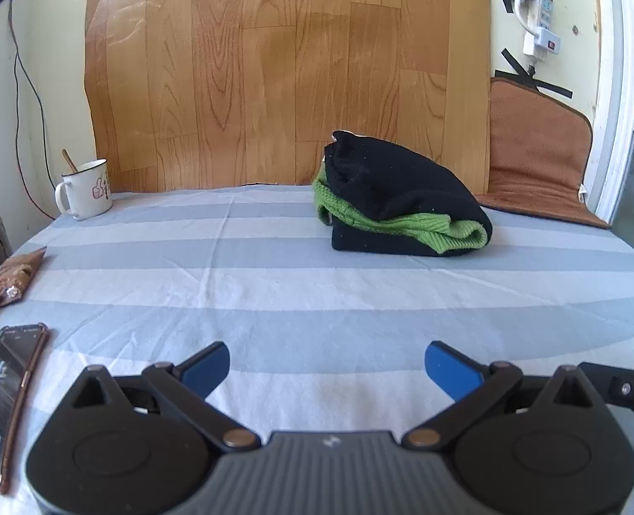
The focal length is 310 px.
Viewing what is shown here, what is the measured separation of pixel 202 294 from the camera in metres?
0.259

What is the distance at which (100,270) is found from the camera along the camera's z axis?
0.288 m

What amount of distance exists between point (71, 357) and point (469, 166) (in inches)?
25.07

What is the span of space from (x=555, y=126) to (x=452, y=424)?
0.716m

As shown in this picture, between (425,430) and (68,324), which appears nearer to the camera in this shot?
(425,430)

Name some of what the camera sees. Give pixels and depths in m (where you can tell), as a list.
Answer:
- striped blue-and-white sheet (282,285): 0.272 m
- garment (401,206): 0.306 m
- wood-grain panel (282,80): 0.463 m
- phone (12,386)
- enamel mug (87,189): 0.400 m

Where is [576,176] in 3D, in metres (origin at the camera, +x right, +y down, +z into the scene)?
(0.621, -0.207, 0.541)

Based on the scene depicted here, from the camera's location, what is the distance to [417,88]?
1.543 feet

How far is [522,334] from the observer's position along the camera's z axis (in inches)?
8.39

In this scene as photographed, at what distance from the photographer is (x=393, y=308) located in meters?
0.246

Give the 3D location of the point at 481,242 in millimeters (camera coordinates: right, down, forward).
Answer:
(174, -18, 299)

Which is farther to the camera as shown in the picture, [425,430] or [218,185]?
[218,185]

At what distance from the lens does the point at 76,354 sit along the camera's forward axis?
188 millimetres

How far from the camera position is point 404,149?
15.40 inches

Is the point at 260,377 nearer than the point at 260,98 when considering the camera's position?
Yes

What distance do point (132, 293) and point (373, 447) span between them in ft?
0.899

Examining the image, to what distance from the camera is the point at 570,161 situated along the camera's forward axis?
521 mm

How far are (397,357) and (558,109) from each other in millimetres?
659
